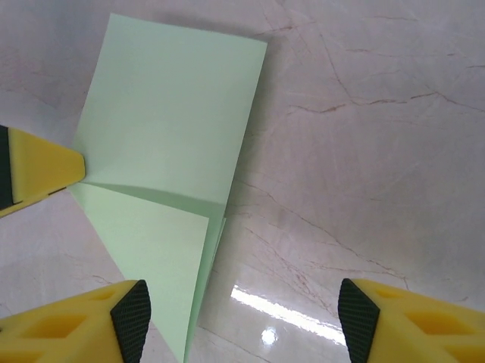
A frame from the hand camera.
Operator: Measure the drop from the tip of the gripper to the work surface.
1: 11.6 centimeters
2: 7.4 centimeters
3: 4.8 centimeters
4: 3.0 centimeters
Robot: 2: 7.4 centimeters
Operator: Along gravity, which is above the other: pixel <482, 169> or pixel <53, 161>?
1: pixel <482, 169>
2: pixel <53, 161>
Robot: 2: pixel <53, 161>
